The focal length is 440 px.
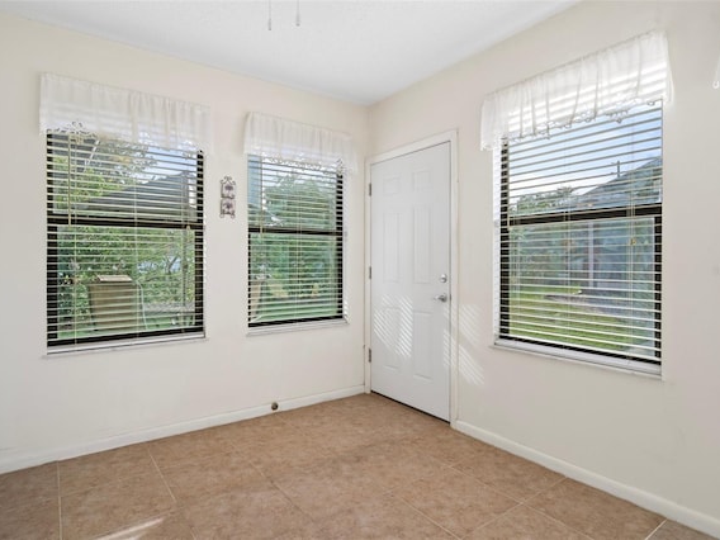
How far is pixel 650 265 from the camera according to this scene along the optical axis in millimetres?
2261

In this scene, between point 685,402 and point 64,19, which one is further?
point 64,19

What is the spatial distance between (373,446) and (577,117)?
7.80 ft

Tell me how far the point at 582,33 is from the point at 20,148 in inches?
132

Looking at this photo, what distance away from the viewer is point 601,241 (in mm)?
2454

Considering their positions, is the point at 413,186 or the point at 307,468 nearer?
the point at 307,468

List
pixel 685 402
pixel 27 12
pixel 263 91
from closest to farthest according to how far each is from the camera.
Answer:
pixel 685 402
pixel 27 12
pixel 263 91

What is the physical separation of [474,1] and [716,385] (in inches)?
91.0

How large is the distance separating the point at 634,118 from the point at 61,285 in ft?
11.4

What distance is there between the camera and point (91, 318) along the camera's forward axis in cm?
287

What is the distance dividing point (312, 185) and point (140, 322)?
1757 millimetres

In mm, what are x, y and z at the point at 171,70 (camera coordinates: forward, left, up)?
(3088, 1332, 1412)

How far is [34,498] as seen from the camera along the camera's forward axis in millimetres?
2261

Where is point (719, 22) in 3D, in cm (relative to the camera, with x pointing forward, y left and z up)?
(200, -161, 111)

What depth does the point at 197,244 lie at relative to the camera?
3.24 meters

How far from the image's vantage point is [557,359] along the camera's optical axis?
2.62 meters

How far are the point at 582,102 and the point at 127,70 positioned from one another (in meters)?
2.86

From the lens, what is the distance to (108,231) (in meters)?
2.88

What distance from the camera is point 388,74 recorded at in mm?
3442

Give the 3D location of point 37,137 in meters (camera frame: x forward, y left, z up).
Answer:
(2.65, 1.97, 0.81)

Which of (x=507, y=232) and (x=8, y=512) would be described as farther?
(x=507, y=232)

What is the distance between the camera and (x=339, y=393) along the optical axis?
3.96 metres

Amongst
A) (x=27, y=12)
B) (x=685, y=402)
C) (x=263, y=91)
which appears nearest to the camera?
(x=685, y=402)
